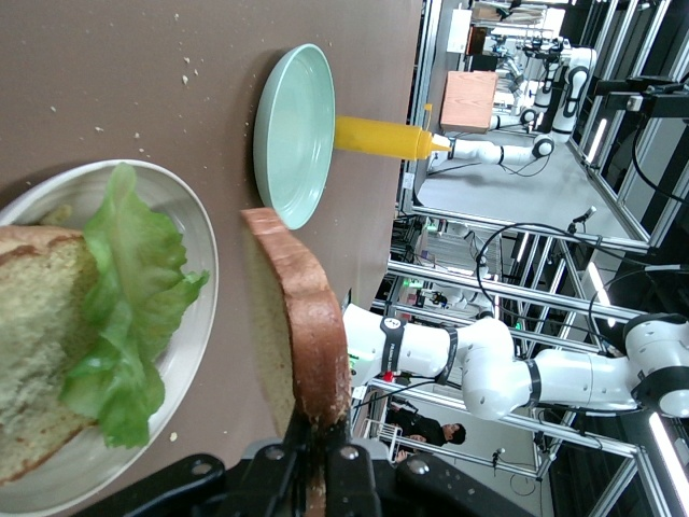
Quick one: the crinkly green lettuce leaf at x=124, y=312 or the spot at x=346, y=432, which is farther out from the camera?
the crinkly green lettuce leaf at x=124, y=312

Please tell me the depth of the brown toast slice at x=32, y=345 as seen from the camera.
17.5cm

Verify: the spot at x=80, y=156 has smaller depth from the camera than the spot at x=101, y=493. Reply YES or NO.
YES

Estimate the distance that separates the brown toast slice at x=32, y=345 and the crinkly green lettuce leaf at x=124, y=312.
4.1cm

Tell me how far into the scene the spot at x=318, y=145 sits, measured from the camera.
54.7cm

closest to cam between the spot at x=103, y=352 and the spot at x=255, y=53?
the spot at x=103, y=352

